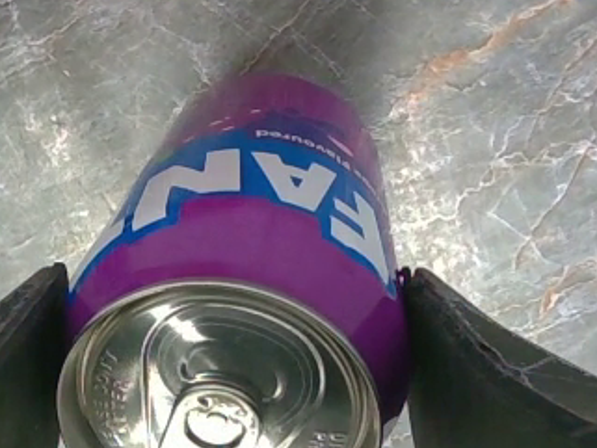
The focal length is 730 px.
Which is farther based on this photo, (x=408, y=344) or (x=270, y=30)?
(x=270, y=30)

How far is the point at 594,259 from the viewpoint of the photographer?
246 millimetres

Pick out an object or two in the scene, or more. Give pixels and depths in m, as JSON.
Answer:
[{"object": "can", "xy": [229, 359], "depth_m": 0.116}]

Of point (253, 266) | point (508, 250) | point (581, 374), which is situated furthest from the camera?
point (508, 250)

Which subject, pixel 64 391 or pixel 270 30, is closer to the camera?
pixel 64 391

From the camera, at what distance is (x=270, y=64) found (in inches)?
8.89

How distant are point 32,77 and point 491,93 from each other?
0.477ft

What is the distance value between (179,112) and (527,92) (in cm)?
10.9

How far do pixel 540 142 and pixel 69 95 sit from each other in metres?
0.15

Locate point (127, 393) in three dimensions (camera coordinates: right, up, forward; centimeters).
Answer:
(-2.8, -2.8, 11.9)

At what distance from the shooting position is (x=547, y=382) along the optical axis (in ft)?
0.30

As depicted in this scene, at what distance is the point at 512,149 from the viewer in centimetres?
23.4

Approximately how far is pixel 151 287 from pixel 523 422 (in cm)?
5.7

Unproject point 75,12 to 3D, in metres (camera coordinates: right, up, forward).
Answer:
(-0.070, 0.066, 0.221)

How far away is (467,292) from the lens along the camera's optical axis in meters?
0.25

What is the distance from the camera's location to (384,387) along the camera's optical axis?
0.12 metres

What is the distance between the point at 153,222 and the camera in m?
0.12

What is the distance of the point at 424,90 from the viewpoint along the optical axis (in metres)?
0.23
